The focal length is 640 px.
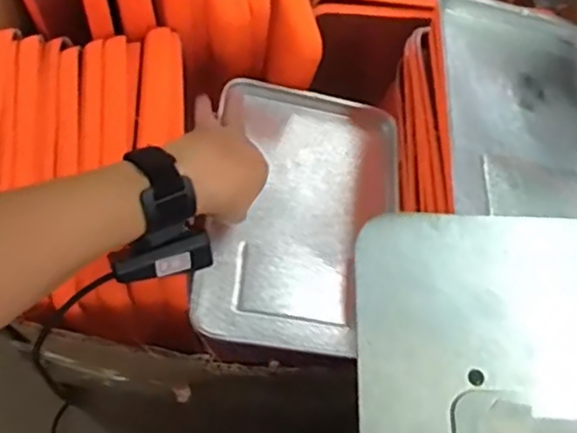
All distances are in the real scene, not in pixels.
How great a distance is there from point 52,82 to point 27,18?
0.104 metres

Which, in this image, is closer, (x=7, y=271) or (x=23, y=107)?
(x=7, y=271)

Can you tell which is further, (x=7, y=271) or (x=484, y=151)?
(x=484, y=151)

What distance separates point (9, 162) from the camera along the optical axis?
514mm

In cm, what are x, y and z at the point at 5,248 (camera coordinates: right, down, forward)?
(-16.1, 1.8, 36.6)

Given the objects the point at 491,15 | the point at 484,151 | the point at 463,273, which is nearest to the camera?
the point at 463,273

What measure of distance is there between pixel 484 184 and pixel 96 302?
1.045 feet

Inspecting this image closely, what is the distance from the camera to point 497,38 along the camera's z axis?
0.593m

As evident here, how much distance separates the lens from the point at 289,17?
57.2cm

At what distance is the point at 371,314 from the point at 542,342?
10.8cm

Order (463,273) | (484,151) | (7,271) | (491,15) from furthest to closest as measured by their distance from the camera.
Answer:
(491,15)
(484,151)
(463,273)
(7,271)

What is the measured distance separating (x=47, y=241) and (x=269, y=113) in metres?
0.297

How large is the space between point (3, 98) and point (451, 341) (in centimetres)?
41.3

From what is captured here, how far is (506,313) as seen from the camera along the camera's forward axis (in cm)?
40.1

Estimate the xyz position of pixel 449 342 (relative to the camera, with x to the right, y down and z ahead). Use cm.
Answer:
(9.9, 7.7, 39.2)

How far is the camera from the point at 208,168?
438 millimetres

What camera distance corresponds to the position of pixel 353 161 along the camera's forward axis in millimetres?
642

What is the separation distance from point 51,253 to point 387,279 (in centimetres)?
20.4

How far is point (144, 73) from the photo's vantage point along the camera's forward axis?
56.6 centimetres

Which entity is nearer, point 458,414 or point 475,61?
point 458,414

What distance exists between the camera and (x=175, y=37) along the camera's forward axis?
0.583m

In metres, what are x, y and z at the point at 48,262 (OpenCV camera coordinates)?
(-0.142, 0.027, 0.380)

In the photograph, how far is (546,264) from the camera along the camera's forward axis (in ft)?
1.371
